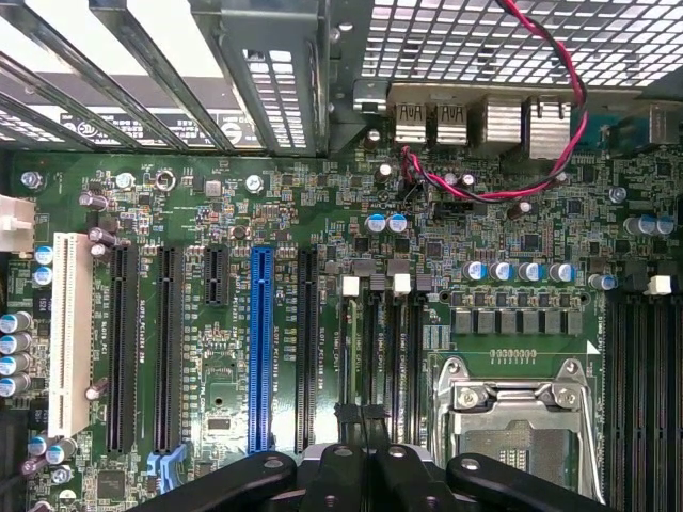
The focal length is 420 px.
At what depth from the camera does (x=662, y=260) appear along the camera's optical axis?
19.8 centimetres

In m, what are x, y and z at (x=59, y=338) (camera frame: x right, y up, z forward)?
(-0.119, -0.033, 0.175)

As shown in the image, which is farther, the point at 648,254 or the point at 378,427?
the point at 648,254

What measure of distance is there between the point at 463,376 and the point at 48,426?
0.618ft

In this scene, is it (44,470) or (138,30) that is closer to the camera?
(138,30)

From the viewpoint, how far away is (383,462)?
0.319 ft

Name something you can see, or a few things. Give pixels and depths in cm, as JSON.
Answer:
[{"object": "processor socket", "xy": [520, 422], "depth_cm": 19.3}]

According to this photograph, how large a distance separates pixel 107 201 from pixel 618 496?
0.27m

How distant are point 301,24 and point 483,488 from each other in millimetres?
104

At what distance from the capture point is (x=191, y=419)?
19.0 centimetres

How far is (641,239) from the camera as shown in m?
0.20

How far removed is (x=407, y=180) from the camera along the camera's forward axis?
0.18m

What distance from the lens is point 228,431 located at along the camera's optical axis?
19.1 cm

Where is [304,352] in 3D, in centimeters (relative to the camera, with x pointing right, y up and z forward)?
(-1.6, -4.2, 19.1)

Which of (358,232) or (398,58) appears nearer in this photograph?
(398,58)

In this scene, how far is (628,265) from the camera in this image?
19.7 cm

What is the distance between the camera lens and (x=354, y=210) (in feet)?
0.64

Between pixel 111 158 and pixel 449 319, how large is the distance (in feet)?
0.57
